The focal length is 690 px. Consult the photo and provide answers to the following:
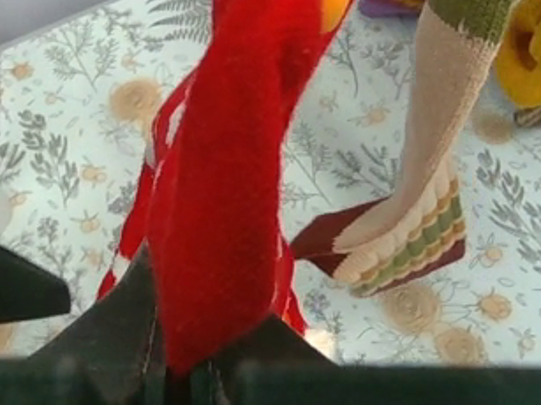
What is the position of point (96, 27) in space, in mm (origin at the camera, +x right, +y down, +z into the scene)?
(-164, -165, 629)

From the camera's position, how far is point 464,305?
493 mm

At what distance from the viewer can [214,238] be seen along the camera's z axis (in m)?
0.083

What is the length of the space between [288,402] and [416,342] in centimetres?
46.6

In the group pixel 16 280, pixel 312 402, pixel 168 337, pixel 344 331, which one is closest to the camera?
pixel 312 402

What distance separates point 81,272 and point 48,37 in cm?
24.3

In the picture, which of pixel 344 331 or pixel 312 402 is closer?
pixel 312 402

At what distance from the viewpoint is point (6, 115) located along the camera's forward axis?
58.9cm

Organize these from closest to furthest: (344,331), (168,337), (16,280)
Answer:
(168,337) → (16,280) → (344,331)

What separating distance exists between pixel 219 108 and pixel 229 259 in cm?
1.9

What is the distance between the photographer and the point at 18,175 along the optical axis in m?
0.560

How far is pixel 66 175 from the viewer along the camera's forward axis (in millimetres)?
558

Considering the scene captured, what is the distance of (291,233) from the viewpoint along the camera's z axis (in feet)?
1.717

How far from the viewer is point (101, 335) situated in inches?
3.40

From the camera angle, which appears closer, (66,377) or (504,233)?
(66,377)

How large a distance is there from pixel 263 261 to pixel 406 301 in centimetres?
42.5

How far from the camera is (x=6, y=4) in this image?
0.630 metres

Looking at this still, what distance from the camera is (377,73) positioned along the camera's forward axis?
58.3 cm

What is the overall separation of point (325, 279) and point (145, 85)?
0.232 meters

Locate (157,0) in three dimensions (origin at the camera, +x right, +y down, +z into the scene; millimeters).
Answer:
(-107, -191, 638)

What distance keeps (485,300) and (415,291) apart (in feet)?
0.152

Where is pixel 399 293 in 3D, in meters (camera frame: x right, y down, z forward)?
(0.088, 0.062, 0.498)

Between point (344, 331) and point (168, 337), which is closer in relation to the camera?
point (168, 337)
